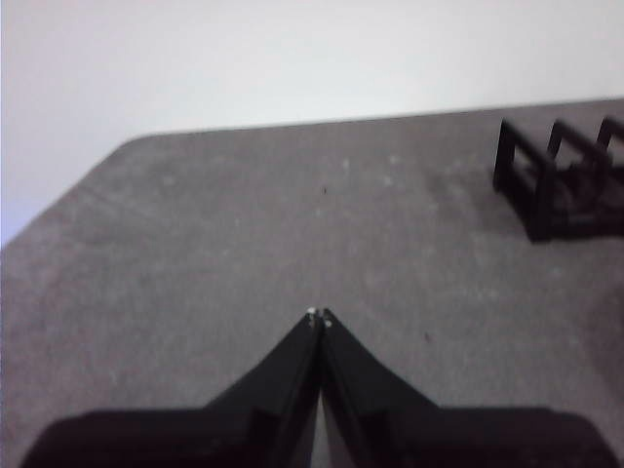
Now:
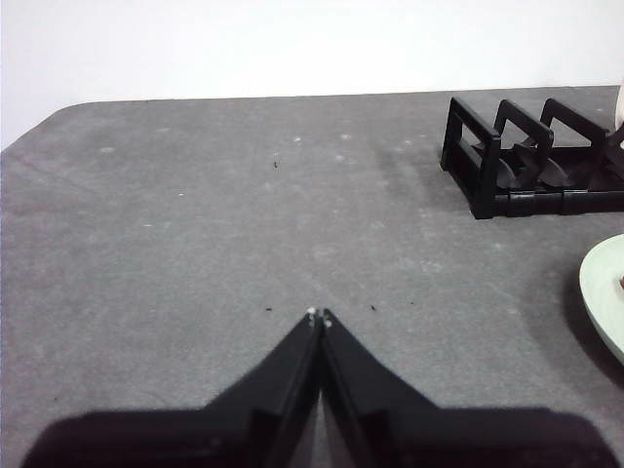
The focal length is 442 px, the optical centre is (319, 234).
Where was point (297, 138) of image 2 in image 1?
[346, 163]
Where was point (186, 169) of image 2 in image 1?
[241, 197]
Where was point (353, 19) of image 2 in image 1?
[399, 43]
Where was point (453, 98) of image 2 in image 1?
[505, 120]
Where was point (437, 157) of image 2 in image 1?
[489, 178]
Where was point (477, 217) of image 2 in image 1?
[533, 241]
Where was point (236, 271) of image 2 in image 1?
[291, 298]
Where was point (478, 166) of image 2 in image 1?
[532, 189]
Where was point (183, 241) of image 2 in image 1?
[240, 268]
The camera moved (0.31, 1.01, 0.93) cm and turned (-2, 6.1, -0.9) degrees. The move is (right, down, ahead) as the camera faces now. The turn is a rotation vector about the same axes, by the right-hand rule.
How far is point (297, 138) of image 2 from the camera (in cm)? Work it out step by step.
In image 1: (346, 163)
Lens distortion: small
With the camera's turn undone = (346, 163) rotated by (2, -6.1, 0.9) degrees = (300, 147)
Parallax in y = 147 − 138 = 9 px, too small to triangulate
Depth ≈ 59.2 cm
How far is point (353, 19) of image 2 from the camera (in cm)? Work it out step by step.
In image 1: (399, 43)
Lens distortion: small
With the camera's turn undone = (399, 43) rotated by (2, -6.1, 0.9) degrees = (355, 28)
Parallax in y = 28 − 19 = 9 px, too small to triangulate
Depth ≈ 71.4 cm
